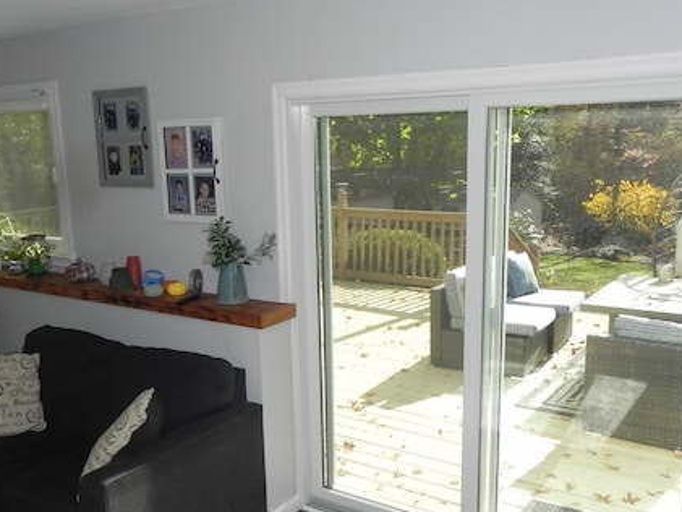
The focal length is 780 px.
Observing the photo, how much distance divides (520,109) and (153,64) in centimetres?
174

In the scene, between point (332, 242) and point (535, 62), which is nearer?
point (535, 62)

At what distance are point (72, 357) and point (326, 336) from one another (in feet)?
4.05

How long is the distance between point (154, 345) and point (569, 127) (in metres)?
2.17

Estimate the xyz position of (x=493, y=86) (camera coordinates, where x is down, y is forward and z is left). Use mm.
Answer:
(-588, 2832, -527)

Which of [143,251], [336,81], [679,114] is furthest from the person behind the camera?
[143,251]

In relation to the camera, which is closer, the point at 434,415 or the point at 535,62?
the point at 535,62

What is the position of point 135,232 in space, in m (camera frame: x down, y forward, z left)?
(-0.12, 3.93, 1.05)

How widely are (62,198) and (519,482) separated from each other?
2761mm

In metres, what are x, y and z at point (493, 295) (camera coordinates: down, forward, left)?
(0.16, 3.08, -0.59)

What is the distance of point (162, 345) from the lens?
3.78 metres

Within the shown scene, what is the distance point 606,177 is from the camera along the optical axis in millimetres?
2775

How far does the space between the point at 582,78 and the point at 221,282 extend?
1.70m

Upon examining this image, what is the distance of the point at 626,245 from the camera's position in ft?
9.14

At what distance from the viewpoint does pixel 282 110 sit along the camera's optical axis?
3330 millimetres

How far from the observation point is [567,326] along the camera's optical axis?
2.96 metres

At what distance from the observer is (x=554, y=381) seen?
3.03 m

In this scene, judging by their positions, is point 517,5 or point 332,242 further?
point 332,242

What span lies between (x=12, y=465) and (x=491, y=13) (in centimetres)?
257

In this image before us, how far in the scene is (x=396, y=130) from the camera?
3.21m

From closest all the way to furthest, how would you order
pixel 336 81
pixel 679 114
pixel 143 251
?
pixel 679 114 < pixel 336 81 < pixel 143 251

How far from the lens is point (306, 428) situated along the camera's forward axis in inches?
144

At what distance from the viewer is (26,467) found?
3.12 m
